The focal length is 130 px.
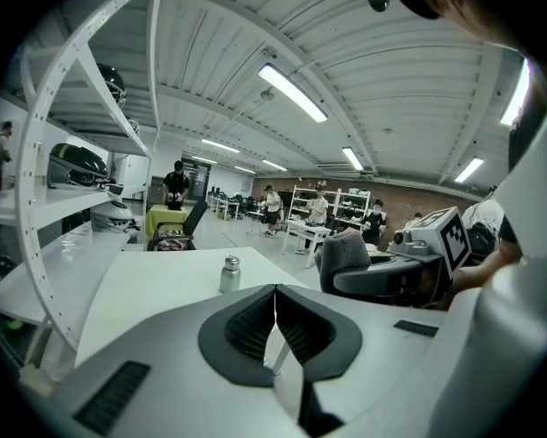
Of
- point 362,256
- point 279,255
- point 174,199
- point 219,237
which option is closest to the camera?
point 362,256

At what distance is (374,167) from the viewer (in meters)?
3.189

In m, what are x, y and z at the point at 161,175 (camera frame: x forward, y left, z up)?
(4.001, 4.156, 1.601)

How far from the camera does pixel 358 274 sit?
0.117m

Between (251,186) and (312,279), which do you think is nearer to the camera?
(312,279)

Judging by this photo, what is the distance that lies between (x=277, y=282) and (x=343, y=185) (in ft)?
15.144

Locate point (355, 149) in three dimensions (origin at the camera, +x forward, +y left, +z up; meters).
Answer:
(2.918, -2.104, 1.792)

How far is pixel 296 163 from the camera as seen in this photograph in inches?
197.03

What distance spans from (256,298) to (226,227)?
4.318 metres

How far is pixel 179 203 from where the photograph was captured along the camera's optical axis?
2.220 metres

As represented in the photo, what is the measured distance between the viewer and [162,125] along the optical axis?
2.836m

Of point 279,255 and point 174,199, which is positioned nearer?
point 174,199

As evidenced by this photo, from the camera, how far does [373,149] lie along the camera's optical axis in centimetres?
260.4

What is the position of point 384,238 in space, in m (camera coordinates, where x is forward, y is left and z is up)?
(3.253, -3.231, -0.562)

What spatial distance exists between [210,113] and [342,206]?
4.506 metres

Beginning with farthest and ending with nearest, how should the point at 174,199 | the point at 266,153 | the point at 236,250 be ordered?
the point at 266,153
the point at 174,199
the point at 236,250

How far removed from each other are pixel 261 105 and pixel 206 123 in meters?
1.795

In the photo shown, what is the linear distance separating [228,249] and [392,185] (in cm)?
476.1

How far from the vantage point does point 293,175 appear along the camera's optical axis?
5.181 m

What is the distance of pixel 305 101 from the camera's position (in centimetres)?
142.2

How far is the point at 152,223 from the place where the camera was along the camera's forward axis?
172.7 cm

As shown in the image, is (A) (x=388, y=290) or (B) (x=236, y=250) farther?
(B) (x=236, y=250)

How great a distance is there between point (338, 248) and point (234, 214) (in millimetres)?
5672
